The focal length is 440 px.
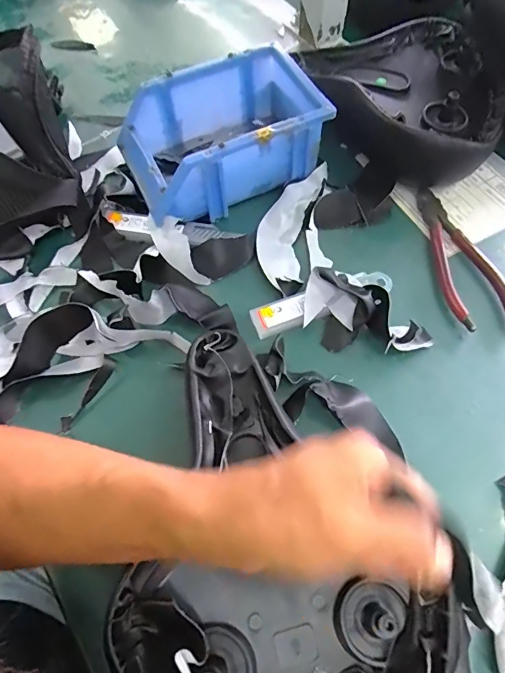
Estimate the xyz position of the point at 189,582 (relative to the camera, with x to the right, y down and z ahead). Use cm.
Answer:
(-3.5, 13.6, 24.1)

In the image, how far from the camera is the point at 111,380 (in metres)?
0.352

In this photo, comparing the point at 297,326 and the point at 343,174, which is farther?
the point at 343,174

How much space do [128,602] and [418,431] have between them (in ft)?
0.740

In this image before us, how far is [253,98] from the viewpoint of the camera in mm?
467

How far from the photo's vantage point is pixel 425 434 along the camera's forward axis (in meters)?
0.329

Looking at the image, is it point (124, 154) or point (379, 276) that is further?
point (124, 154)

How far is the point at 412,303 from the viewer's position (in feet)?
1.264

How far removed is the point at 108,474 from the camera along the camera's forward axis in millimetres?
213

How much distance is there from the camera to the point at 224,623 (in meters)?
0.240

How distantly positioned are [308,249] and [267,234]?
0.042 meters

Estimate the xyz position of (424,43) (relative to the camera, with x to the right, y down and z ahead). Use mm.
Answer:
(184, -313, 468)

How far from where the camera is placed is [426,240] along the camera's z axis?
41.4 centimetres

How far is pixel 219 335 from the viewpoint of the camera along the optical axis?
32.9 centimetres

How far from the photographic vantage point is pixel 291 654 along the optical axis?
23.8cm

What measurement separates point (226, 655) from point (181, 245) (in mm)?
305

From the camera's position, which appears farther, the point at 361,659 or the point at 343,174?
the point at 343,174

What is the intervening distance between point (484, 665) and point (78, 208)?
47.6 cm

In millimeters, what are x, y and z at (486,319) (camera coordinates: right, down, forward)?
(199, -14, 373)

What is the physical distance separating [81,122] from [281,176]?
10.11 inches

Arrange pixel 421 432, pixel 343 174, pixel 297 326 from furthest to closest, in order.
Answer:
1. pixel 343 174
2. pixel 297 326
3. pixel 421 432

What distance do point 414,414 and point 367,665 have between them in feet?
0.549

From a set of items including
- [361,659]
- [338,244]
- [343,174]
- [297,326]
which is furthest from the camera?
[343,174]
